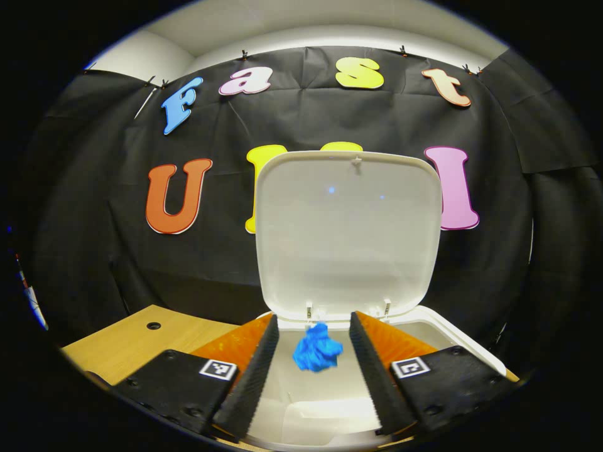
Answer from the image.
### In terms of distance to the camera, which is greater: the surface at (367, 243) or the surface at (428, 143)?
The surface at (428, 143).

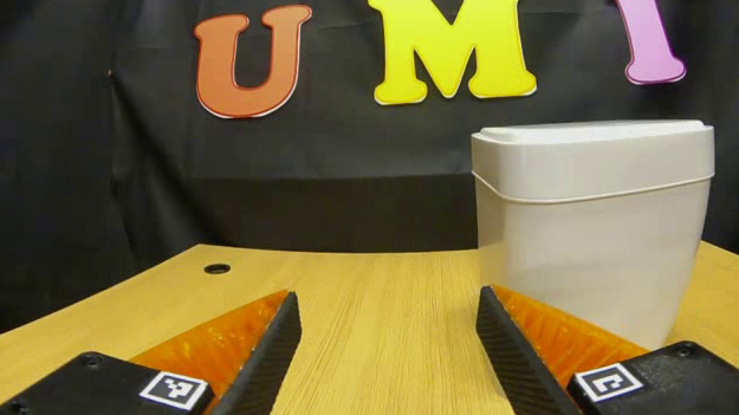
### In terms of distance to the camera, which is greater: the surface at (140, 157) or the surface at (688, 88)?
The surface at (140, 157).

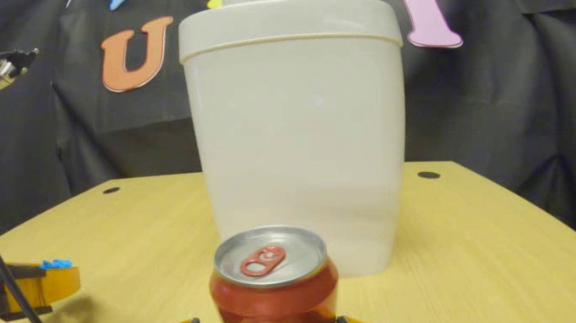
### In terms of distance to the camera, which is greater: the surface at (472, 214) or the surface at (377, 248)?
The surface at (472, 214).

